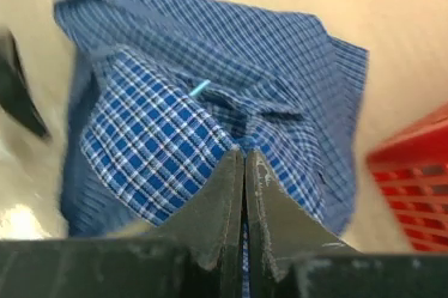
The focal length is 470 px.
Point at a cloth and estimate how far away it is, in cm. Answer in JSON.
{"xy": [127, 23], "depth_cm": 35.8}
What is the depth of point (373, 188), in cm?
45.9
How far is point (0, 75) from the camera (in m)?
0.231
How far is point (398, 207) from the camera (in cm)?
42.5
